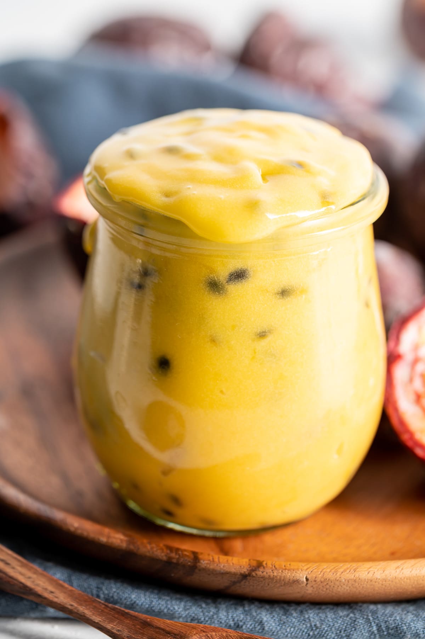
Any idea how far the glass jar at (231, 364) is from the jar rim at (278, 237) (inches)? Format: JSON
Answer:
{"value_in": 1.2}
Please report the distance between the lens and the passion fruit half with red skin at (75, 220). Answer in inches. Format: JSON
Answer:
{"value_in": 13.1}
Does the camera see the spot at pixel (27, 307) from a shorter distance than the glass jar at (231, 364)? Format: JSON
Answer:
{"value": false}
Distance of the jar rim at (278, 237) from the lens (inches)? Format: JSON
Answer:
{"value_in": 8.4}
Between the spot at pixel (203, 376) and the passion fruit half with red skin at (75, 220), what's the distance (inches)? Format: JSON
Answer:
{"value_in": 4.9}
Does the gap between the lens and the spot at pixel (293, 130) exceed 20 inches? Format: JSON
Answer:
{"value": false}
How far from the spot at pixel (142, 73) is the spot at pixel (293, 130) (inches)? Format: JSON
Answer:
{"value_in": 8.9}
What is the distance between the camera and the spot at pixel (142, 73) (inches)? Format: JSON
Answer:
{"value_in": 17.7}
